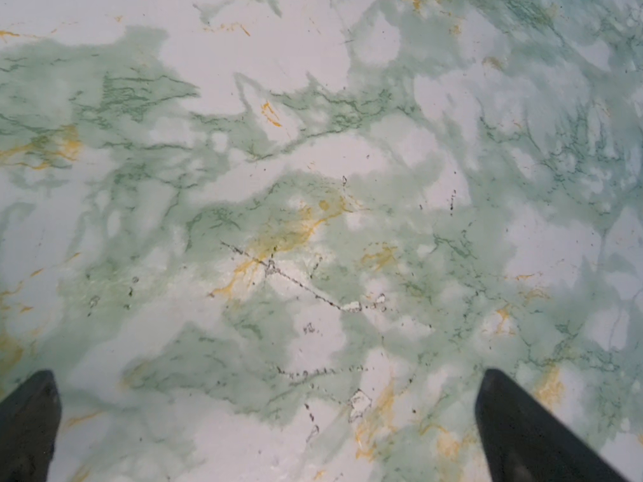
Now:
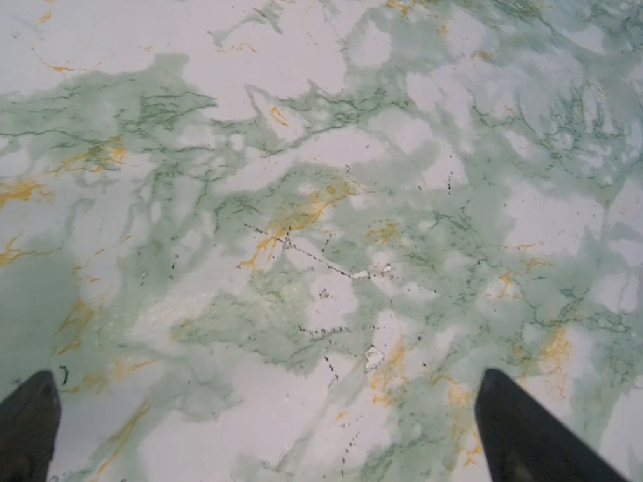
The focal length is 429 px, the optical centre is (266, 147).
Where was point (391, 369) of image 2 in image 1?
[378, 417]
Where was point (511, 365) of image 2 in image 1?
hidden
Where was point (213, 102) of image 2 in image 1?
[194, 91]
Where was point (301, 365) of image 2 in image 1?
[277, 415]
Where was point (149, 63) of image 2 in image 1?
[119, 36]
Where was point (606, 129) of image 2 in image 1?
[607, 152]
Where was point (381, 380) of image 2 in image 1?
[366, 430]
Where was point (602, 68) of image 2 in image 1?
[607, 87]
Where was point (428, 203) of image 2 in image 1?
[428, 224]
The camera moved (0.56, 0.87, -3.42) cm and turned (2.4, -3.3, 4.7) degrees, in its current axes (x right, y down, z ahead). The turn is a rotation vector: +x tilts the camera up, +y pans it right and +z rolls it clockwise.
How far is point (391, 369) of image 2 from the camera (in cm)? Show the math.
Same point in image 1: (378, 417)
Lens distortion: small, but non-square pixels can throw off triangulation
Estimated depth ≈ 20.6 cm
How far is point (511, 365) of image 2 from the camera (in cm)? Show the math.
Same point in image 1: hidden, so can't triangulate
Estimated depth ≈ 23.5 cm
